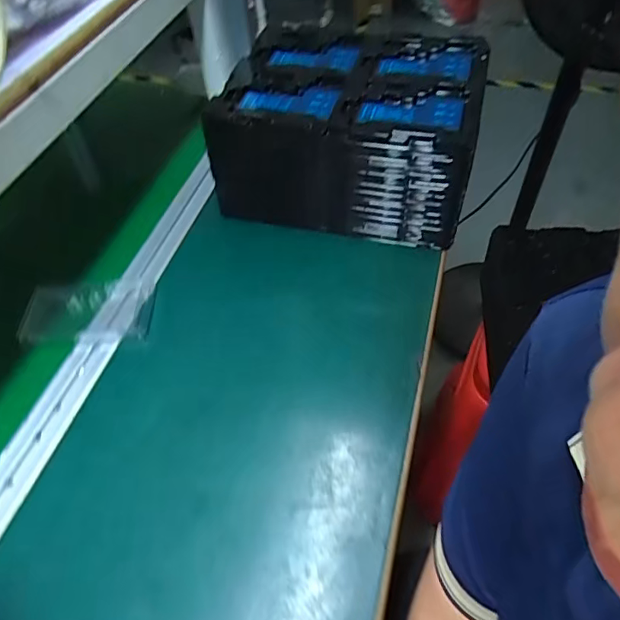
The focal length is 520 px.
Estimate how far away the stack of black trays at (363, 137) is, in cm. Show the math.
Endpoints: (202, 124), (480, 124)
True span ≈ 31.8 cm
Span in pixels = 480 - 202 = 278 px
Distance from the camera = focal length × true span / span in pixels = 520 × 31.8 / 278 = 59.5 cm
